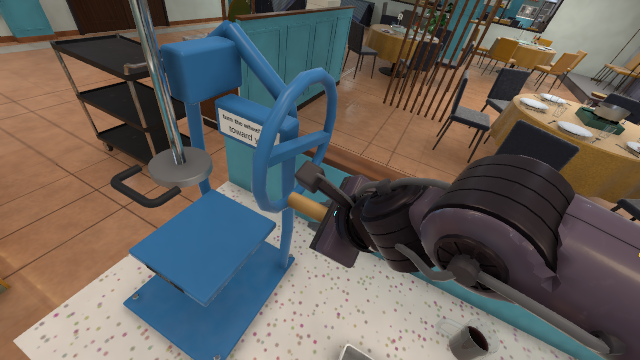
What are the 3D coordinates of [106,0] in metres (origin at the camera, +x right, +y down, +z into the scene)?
(-3.735, -3.141, 4.397)

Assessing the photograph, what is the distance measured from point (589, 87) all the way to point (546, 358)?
28.932 ft

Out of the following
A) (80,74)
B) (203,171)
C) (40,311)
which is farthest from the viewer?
(80,74)

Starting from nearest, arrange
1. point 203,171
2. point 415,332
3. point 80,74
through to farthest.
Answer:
1. point 203,171
2. point 415,332
3. point 80,74

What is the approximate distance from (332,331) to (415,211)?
1.820 ft

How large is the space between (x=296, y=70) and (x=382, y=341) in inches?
112.77

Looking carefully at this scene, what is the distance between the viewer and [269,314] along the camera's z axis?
62.6 cm

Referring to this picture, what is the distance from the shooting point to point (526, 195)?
13.7cm

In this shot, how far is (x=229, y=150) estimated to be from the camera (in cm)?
85.8

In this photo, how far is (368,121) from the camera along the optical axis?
11.258ft

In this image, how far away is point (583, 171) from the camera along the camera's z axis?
210.4 centimetres

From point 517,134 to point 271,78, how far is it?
2.212m

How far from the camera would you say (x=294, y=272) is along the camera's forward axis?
2.362 ft

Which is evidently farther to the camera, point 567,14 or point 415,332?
point 567,14

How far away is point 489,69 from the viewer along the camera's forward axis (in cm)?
697.7

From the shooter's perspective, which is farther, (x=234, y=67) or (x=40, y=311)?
(x=40, y=311)

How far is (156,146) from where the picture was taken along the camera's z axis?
7.009 ft

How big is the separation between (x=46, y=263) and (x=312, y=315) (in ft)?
5.753

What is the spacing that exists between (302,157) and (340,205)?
0.460m

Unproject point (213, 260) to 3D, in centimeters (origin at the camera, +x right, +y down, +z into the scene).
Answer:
(-21.2, 16.0, 50.0)

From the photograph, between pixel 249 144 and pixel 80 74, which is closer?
pixel 249 144

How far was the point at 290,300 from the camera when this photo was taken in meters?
0.660

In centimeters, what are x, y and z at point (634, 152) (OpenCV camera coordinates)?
(254.0, -22.2, 203.0)
